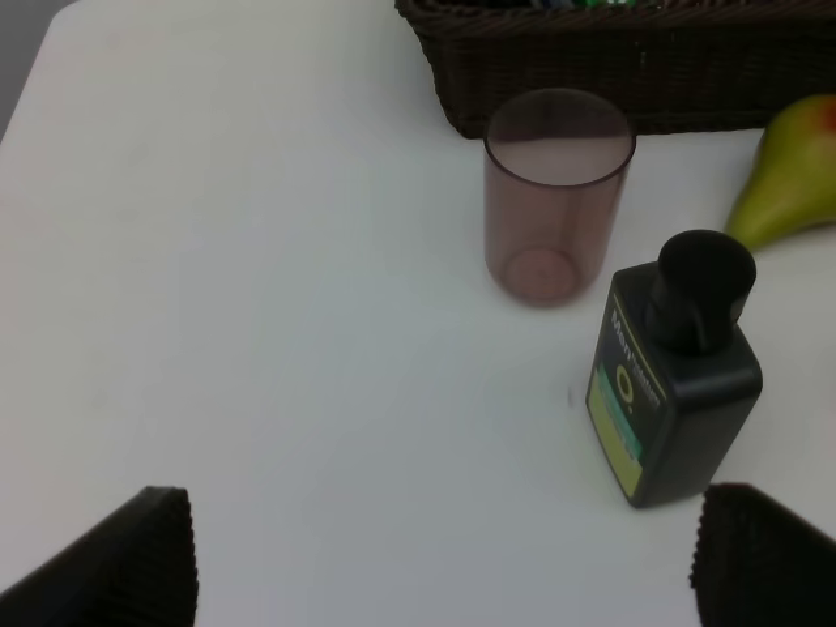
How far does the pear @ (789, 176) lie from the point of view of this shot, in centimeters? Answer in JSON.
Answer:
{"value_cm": 39.9}
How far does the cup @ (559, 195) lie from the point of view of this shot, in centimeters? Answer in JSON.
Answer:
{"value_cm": 33.7}
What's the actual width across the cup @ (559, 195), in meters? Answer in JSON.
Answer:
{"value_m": 0.061}
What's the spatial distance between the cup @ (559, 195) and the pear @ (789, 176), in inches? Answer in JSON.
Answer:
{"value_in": 5.5}
